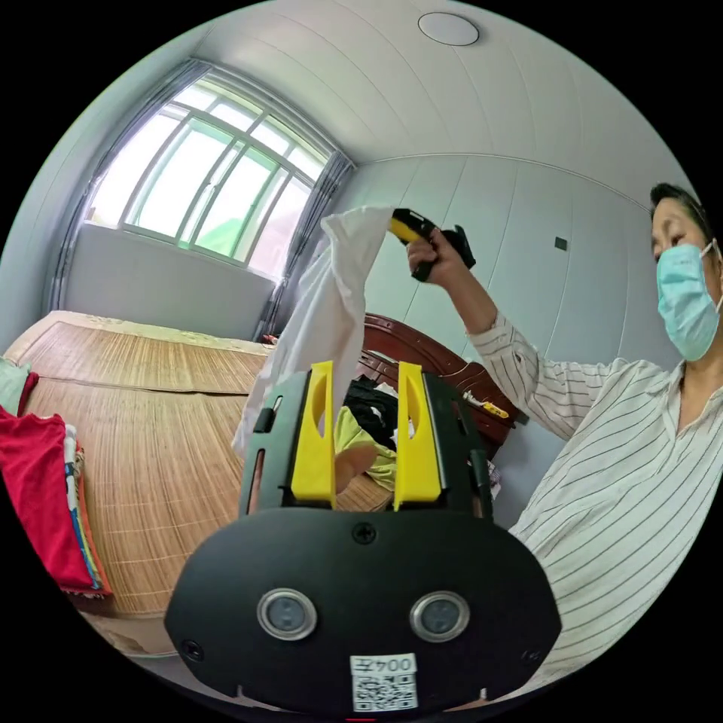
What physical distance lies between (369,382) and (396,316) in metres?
0.818

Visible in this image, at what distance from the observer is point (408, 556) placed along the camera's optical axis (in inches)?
1.58

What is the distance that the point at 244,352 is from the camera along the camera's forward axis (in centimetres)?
176.8

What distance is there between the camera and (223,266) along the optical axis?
2.137 meters

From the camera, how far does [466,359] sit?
179.4 centimetres

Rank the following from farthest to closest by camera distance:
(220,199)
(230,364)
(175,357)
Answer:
(220,199), (230,364), (175,357)

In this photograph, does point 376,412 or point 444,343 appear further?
point 444,343

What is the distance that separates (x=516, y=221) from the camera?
1.488m

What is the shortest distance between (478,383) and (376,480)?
1.261m

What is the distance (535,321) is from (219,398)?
236.2 cm

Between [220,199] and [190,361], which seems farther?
[220,199]

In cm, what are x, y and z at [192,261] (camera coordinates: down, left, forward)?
(-123.4, 198.7, 180.0)

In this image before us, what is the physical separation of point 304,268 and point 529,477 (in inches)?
144.71

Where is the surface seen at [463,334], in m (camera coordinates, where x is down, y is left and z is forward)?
(-0.304, -0.917, 1.805)

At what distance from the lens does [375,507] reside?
0.704 metres

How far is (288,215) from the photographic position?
2.552m

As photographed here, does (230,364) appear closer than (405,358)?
Yes

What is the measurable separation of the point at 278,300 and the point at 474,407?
285.9 cm

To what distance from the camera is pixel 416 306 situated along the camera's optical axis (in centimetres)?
206.5

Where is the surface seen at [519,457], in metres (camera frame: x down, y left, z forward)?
(0.770, -1.345, 1.442)

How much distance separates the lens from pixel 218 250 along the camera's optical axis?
6.829ft

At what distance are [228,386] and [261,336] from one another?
200.5 cm

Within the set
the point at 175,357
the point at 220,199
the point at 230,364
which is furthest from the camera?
the point at 220,199
